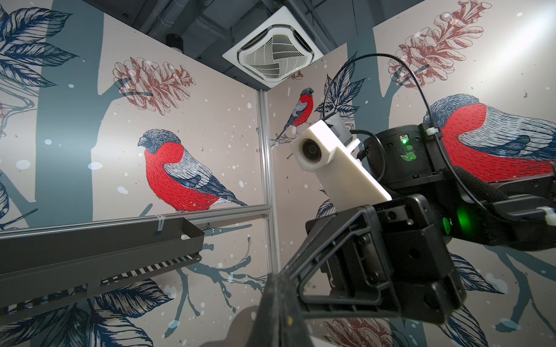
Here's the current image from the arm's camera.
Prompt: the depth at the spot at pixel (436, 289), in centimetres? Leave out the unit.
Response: 11.0

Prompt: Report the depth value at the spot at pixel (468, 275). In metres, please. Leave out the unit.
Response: 0.486

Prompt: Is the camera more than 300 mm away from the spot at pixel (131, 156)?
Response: Yes

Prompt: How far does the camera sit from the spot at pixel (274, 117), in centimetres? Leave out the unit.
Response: 90.7

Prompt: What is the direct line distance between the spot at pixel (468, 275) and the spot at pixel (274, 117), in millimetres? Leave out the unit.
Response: 802

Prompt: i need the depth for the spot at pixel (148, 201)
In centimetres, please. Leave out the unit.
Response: 53.5

